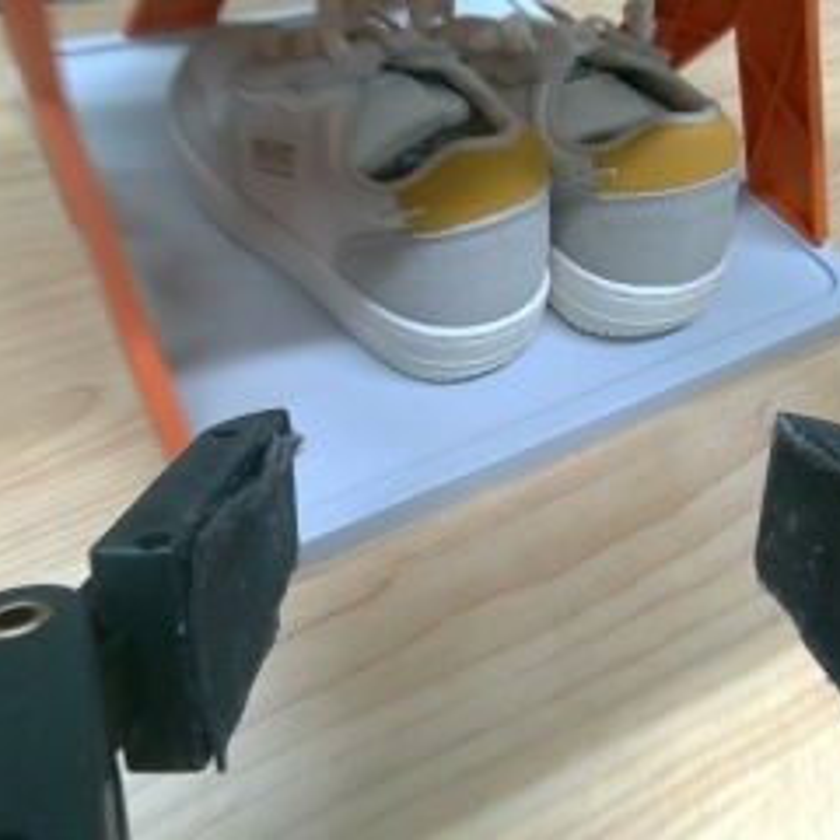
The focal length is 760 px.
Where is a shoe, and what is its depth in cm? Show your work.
Position in the image: (365, 166)
Endpoints: (295, 274), (467, 67)
Size in the image = √((467 - 295)² + (274 - 67)²) = 269 px
Physical size ≈ 7.8 cm
Depth = focal length × physical size / size in the image = 760 × 7.8 / 269 = 22.0 cm
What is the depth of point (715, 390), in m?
0.245
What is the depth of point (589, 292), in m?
0.235
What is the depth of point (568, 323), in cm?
24.8
